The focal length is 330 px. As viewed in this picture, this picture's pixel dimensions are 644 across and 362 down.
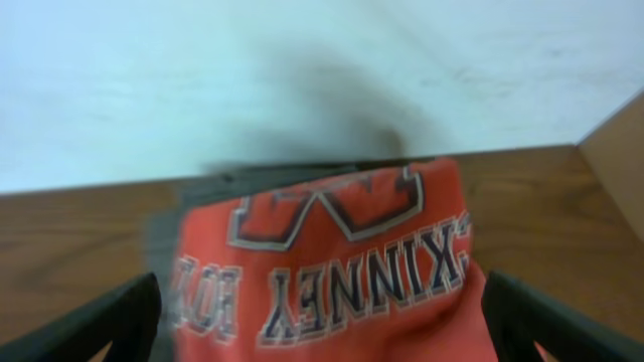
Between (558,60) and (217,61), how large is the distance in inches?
12.75

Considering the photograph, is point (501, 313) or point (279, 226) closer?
point (501, 313)

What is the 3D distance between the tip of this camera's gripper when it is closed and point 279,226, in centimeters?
16.0

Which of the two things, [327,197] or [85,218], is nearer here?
[327,197]

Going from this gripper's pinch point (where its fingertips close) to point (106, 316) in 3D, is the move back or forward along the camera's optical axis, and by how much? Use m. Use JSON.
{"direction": "back", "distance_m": 0.023}

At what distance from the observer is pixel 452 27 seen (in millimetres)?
267

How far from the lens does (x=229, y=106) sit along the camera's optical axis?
306 mm

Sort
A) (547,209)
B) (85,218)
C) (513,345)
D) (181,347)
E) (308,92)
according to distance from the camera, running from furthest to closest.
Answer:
(547,209) > (85,218) > (308,92) > (181,347) > (513,345)

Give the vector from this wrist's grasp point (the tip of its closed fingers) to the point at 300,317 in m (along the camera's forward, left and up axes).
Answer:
(0.123, 0.012, -0.057)

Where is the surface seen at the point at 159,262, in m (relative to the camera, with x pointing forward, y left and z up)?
(0.273, 0.134, -0.070)

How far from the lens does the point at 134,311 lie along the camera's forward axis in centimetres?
8.2

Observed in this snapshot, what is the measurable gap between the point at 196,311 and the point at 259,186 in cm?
11.6

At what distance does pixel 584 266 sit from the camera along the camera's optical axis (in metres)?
0.371

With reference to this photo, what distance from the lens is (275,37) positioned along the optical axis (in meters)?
0.252

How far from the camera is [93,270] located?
33.4 cm

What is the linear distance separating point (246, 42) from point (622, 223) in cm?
49.0

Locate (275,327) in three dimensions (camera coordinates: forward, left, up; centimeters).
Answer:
(21.4, 2.9, -9.7)

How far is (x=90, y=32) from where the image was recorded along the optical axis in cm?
22.6

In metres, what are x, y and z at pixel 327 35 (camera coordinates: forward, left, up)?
(0.257, -0.007, 0.114)

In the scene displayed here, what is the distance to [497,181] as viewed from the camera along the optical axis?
42.5 centimetres

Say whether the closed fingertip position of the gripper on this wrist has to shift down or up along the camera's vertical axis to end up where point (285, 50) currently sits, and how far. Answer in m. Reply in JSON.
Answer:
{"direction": "up", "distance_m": 0.139}

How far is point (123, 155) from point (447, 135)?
37.0cm

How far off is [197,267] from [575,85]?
42.5cm

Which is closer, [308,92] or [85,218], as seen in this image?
[308,92]

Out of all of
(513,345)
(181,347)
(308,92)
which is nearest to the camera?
(513,345)

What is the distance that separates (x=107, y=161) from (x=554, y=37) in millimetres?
458

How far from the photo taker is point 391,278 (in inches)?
9.09
